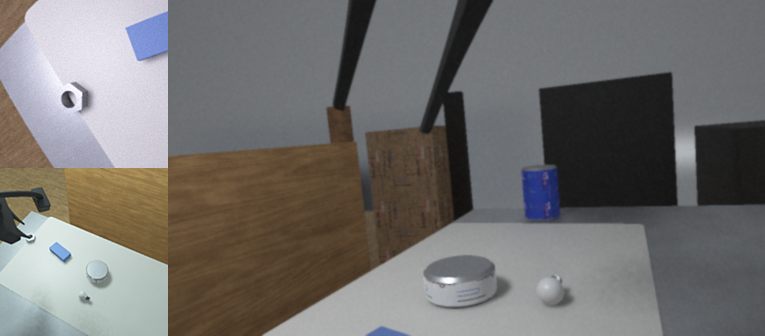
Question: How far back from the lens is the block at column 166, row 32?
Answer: 26.7 centimeters or so.

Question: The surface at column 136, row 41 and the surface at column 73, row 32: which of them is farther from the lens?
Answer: The farther one is the surface at column 73, row 32.

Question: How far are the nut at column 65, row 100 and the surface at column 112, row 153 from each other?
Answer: Estimated: 10.0 centimeters.

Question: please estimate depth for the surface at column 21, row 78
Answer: 39.2 centimeters.

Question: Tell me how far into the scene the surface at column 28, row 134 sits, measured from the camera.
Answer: The camera is 146.7 centimeters from the surface at column 28, row 134.

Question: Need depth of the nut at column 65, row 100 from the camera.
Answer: About 34.7 centimeters from the camera.

